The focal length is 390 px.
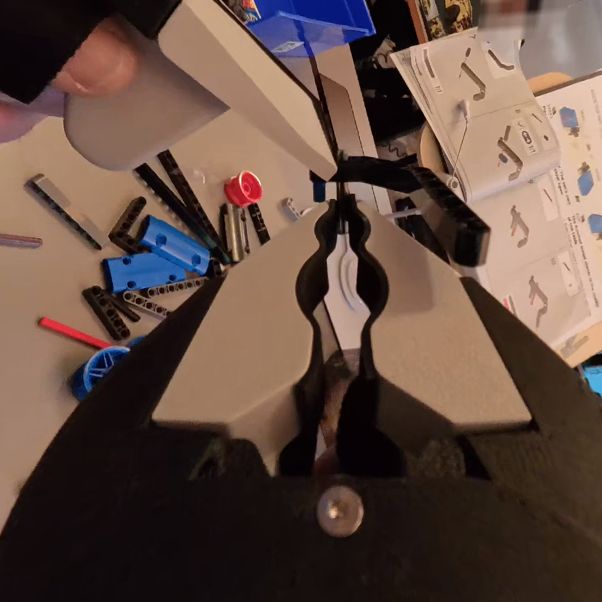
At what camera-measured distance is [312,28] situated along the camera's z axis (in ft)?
1.196

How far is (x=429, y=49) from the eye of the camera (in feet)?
1.203

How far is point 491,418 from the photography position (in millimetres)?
65

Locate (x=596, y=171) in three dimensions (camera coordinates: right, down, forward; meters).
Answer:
(0.361, -0.157, 0.418)

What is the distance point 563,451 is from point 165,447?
0.199 feet

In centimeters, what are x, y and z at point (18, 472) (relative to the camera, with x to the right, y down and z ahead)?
(-13.7, 8.0, 23.1)

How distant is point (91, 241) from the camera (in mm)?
266

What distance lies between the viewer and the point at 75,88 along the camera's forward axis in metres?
0.098

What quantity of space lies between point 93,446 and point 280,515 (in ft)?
0.106

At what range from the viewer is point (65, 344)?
0.252 m

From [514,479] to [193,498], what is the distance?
4.4 centimetres

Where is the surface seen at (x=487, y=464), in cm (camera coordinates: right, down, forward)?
(2.8, 2.3, 6.0)

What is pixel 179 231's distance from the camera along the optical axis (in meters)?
0.314

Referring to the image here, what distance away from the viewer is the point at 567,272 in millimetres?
432

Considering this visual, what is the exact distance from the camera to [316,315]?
45.5 cm
